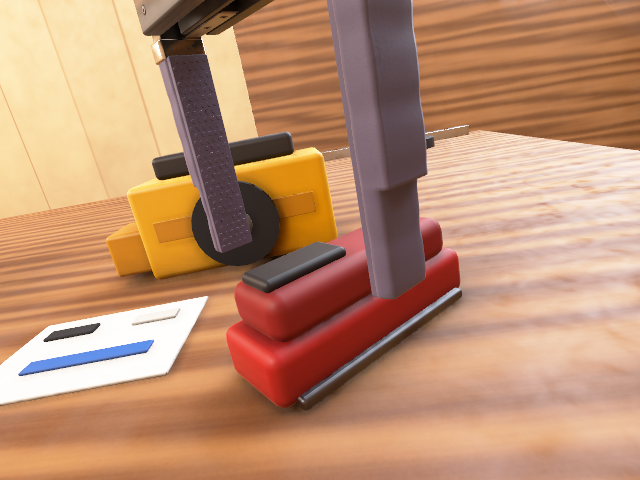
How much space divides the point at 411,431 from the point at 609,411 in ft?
0.28

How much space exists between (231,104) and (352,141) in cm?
164.9

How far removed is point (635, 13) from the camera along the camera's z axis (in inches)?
57.82

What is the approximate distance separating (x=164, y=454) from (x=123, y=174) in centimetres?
181.5

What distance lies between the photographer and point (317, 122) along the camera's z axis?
65.05 inches

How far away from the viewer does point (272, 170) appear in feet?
1.40

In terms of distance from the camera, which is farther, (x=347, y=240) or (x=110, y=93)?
(x=110, y=93)

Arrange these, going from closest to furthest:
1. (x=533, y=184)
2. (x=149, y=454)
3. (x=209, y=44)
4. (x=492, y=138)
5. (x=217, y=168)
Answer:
(x=149, y=454) < (x=217, y=168) < (x=533, y=184) < (x=492, y=138) < (x=209, y=44)

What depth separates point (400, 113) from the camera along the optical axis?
0.13 metres

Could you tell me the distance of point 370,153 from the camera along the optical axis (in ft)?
0.44

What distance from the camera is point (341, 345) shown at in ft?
0.73

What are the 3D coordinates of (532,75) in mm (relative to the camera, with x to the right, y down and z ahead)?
(847, -656, 1553)

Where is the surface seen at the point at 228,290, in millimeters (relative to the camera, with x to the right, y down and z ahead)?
(-91, 50, 387)

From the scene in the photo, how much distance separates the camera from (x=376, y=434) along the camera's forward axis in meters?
0.18

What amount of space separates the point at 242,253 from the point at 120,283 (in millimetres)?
163

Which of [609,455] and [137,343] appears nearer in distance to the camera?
[609,455]

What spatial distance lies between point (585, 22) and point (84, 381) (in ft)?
6.33

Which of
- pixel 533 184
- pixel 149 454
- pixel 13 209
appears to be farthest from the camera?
pixel 13 209

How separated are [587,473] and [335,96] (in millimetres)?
1621

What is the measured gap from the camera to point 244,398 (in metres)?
0.23

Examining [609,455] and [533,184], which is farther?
[533,184]

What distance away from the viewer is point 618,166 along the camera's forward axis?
0.56 m

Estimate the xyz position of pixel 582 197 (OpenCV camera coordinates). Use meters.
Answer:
(0.306, -0.050, 0.455)
